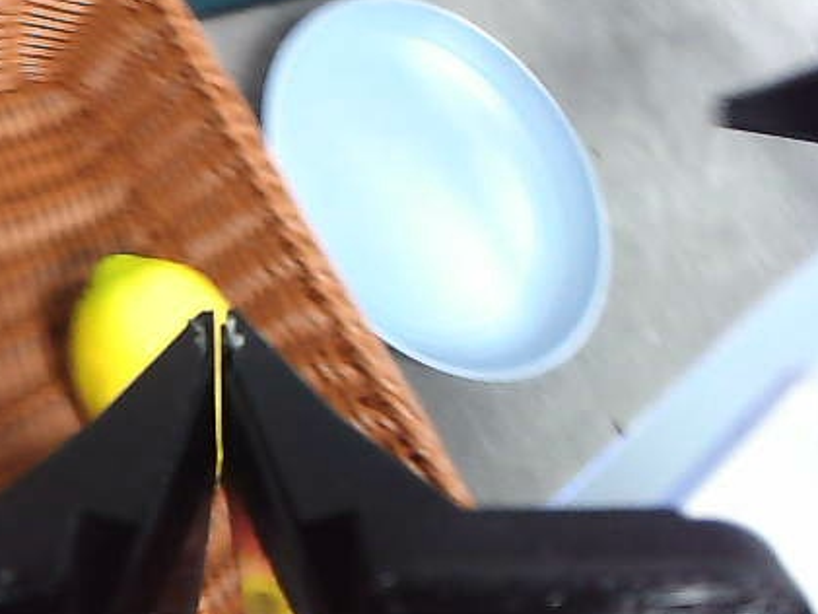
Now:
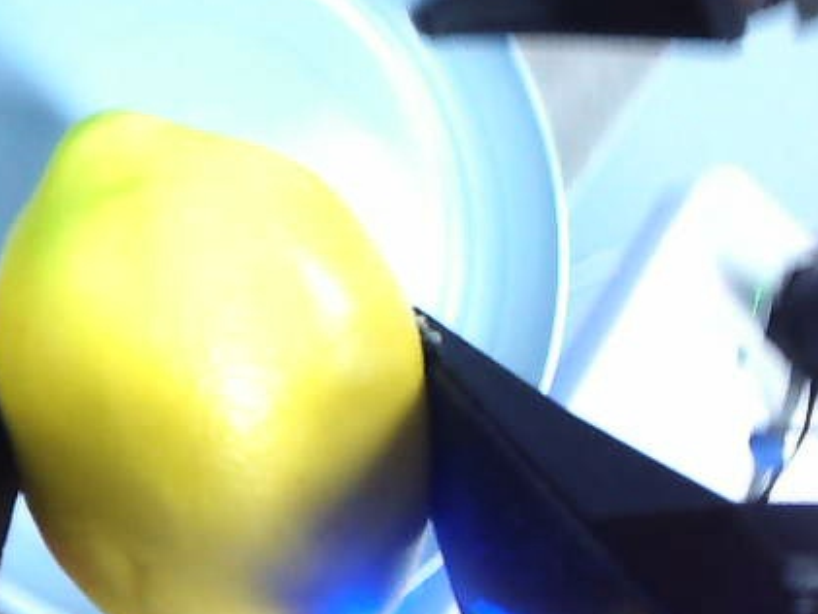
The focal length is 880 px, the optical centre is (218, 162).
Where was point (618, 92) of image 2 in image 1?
[773, 275]
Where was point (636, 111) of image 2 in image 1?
[784, 293]
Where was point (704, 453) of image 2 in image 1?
[816, 544]
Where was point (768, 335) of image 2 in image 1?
out of view
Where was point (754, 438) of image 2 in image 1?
out of view
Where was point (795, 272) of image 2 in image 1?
out of view
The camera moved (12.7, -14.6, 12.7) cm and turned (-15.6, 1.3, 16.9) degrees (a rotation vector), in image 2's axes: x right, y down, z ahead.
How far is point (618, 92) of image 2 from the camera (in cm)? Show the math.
Match in image 1: (773, 275)
Lens distortion: small
With the camera's turn undone = (773, 275) rotated by (15.6, -1.3, -16.9) degrees = (734, -129)
Shift in y = -129 - 92 = -221 px
Pixels from centre = -129 - 162 = -291 px
Depth = (focal length * move down - pixels from centre * move ahead) / shift = (880 * (-14.6) - (-291) * 12.7) / (-221) = (-12848 - (-3695.7)) / (-221) = -9152.3 / (-221) = 41.4 cm
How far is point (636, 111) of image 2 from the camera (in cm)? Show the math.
Match in image 1: (784, 293)
Lens distortion: small
With the camera's turn undone = (784, 293) rotated by (15.6, -1.3, -16.9) degrees = (747, -114)
Shift in y = -114 - 111 = -225 px
Pixels from centre = -114 - 162 = -276 px
Depth = (focal length * move down - pixels from centre * move ahead) / shift = (880 * (-14.6) - (-276) * 12.7) / (-225) = (-12848 - (-3505.2)) / (-225) = -9342.8 / (-225) = 41.5 cm
